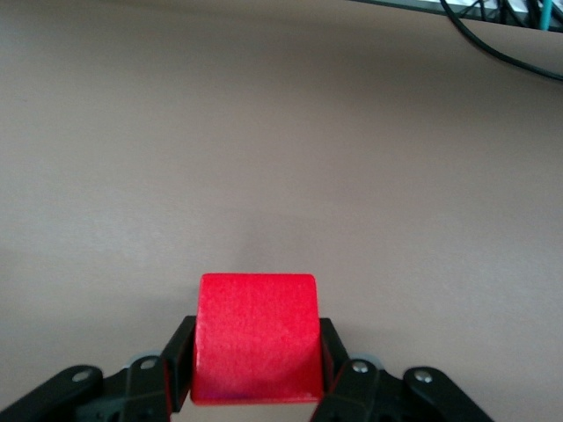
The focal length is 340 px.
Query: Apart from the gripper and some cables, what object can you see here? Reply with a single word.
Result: Block
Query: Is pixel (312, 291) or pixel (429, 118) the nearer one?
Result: pixel (312, 291)
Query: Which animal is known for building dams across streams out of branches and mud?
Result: The beaver
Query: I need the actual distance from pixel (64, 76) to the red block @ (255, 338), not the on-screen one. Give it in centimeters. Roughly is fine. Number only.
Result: 33
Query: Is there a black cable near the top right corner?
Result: Yes, a black cable curves across the top right corner.
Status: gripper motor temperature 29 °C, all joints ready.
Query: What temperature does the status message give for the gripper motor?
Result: 29 °C
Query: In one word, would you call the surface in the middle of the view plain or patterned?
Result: Plain
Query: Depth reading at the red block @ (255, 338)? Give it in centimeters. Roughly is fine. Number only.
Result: 14
